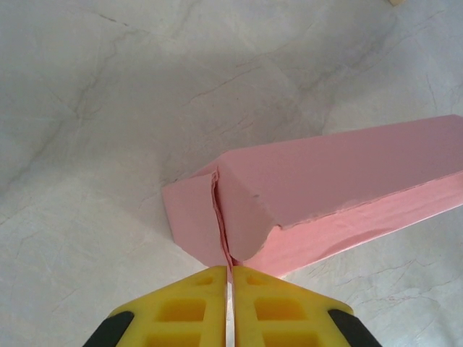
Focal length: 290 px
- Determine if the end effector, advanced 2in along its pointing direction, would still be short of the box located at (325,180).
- no
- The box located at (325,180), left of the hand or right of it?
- right
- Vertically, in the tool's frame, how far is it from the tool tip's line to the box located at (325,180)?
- up 1.0in
